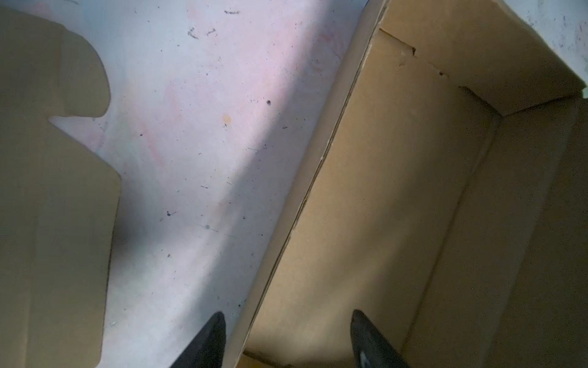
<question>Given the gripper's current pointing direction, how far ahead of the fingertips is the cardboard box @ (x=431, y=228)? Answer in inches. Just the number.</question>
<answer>3.8</answer>
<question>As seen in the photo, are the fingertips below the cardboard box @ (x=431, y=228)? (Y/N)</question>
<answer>Y.</answer>
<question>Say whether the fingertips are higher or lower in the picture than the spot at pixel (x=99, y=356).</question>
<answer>Higher.</answer>
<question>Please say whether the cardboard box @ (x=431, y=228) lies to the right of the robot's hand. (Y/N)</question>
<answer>Y.</answer>
